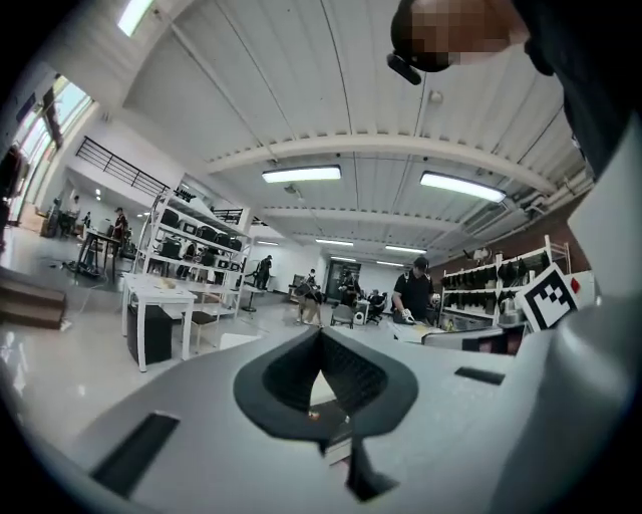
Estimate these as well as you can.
Weighing the spot at (379, 143) against the spot at (311, 152) for camera distance, the nearer is the spot at (379, 143).
The camera depth at the spot at (227, 137) is six feet.
The distance between the lens and the spot at (411, 297) is six feet.
In camera coordinates, the spot at (375, 135) has a depth of five feet.
